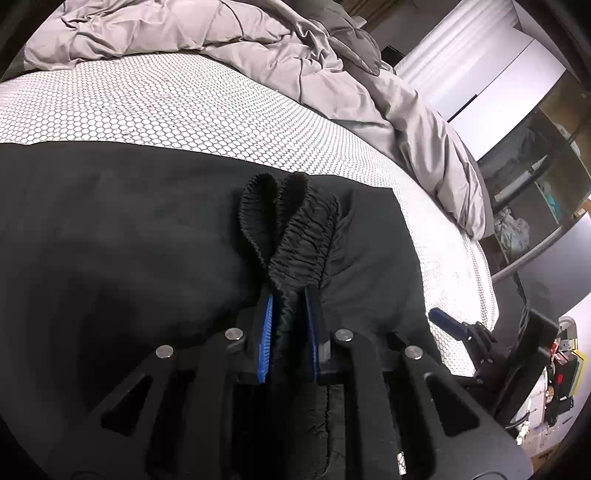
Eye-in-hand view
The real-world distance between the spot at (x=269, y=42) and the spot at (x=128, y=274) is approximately 53.5 cm.
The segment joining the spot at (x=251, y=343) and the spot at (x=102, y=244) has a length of 11.6 cm.
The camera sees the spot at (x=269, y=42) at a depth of 37.5 cm.
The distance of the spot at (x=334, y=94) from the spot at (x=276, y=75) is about 13.3 cm.
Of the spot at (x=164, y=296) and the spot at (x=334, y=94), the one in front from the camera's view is the spot at (x=164, y=296).
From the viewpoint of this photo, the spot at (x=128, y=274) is 11.3 cm away.
